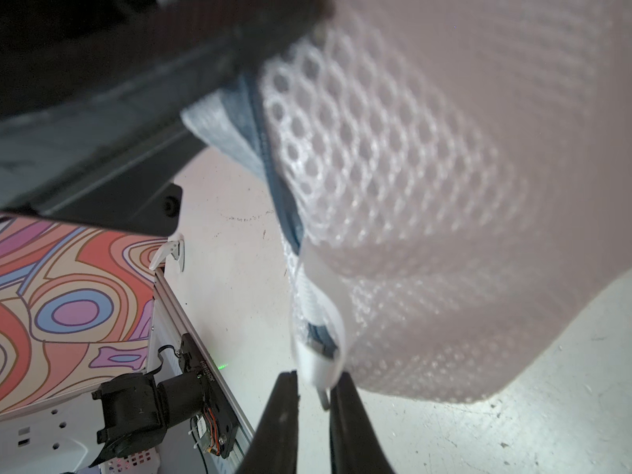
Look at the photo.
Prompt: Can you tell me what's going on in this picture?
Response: A dark gripper is holding up a white mesh item with blue-grey trim above a pale surface, with a colourful swirly pattern and some robotic equipment off to the left.

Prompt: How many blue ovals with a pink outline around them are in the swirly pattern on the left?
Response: There is one blue oval like that.

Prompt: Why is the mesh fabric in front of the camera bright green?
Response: The mesh fabric is actually white, not green.

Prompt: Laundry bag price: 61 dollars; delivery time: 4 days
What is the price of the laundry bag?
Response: 61 dollars

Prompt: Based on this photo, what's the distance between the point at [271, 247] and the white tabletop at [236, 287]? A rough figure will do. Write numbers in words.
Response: Ten centimetres.

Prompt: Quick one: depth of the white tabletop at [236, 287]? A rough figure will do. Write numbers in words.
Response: Thirty-eight centimetres.

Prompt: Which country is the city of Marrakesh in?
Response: Morocco

